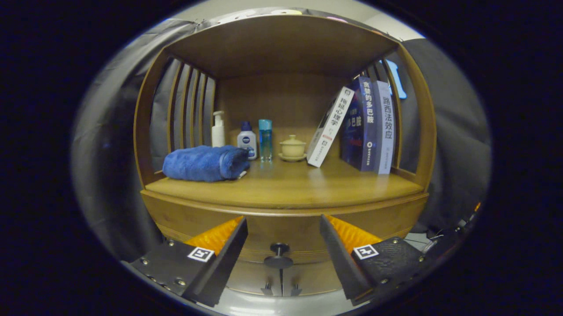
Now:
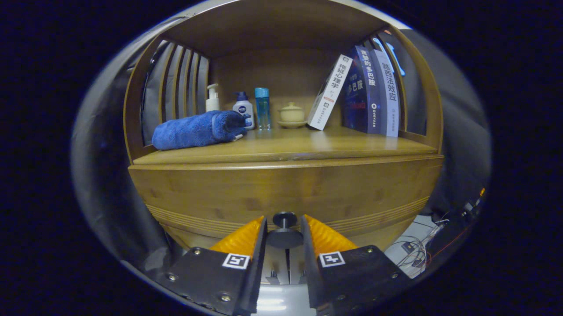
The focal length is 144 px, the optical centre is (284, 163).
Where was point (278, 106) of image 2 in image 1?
[280, 137]
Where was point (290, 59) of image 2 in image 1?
[294, 88]
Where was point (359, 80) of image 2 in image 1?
[358, 116]
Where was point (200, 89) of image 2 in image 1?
[207, 112]
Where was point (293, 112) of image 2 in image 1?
[293, 147]
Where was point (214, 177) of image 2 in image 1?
[224, 218]
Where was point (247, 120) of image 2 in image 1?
[250, 152]
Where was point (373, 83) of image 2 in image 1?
[371, 120]
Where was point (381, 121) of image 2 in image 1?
[375, 160]
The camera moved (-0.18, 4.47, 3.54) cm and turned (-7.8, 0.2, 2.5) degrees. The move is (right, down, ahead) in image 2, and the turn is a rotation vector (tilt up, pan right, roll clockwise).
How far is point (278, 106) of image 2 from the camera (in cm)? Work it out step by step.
Same point in image 1: (280, 137)
Lens distortion: too large to triangulate
Estimated depth ≈ 44.3 cm
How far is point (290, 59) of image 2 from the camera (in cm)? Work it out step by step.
Same point in image 1: (294, 88)
Lens distortion: too large to triangulate
Estimated depth ≈ 37.5 cm
